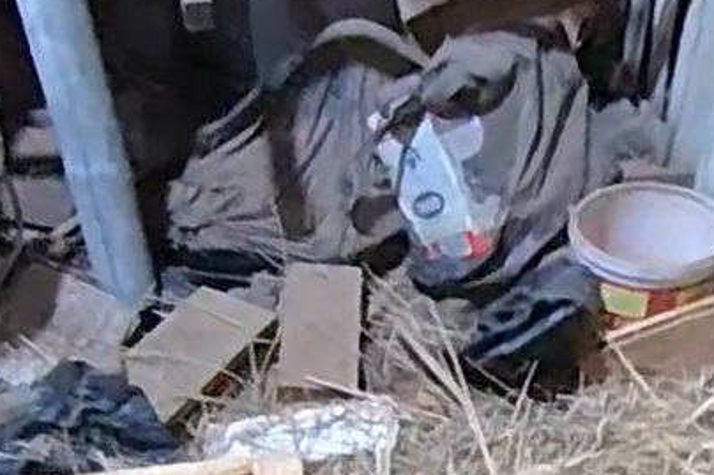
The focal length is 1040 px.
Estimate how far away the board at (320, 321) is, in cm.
133.1
